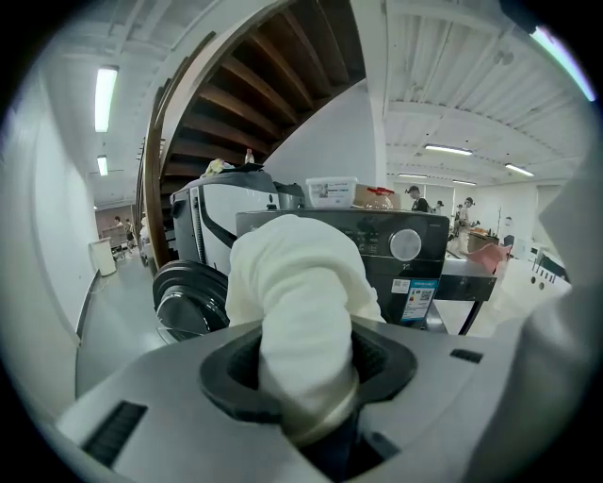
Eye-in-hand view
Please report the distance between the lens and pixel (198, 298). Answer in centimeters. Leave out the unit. 39.4
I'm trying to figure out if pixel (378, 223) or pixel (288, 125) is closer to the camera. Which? pixel (378, 223)
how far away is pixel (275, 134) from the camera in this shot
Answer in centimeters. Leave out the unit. 152.8
